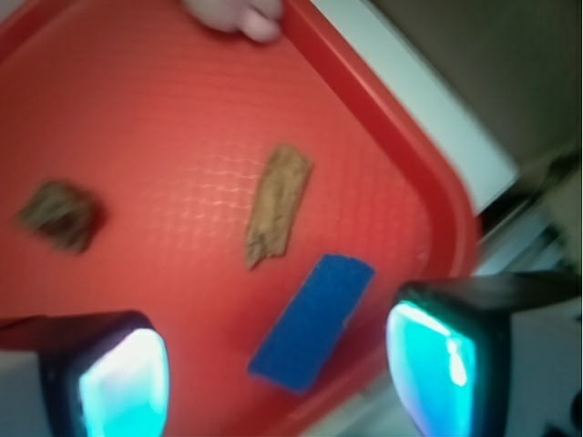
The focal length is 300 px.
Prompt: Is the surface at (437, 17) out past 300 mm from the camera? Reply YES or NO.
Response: NO

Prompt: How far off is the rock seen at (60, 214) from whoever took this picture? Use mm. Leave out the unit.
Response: 135

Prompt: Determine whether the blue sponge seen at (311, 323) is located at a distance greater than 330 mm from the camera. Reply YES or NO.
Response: NO

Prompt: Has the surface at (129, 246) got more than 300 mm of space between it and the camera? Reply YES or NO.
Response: NO

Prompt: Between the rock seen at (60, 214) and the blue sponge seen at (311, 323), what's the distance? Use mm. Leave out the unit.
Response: 128

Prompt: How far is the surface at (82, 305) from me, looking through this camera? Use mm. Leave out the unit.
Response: 159

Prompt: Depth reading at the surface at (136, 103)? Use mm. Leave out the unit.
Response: 170

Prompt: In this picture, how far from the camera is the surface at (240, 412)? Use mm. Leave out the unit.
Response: 153

